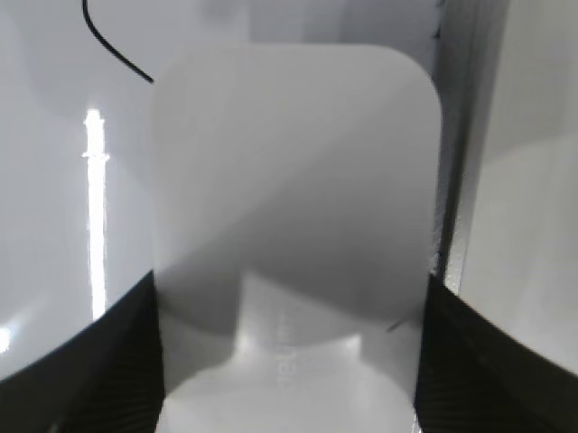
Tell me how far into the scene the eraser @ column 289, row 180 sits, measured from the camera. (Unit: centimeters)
That's 9.3 cm.
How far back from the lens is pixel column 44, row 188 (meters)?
0.174 m or so.
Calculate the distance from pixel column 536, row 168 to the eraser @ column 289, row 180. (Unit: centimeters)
Roughly 9.2 cm in a straight line.
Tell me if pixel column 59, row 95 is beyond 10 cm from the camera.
yes
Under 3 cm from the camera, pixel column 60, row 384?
no
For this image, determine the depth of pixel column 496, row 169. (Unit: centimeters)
It's 14.4 cm away.
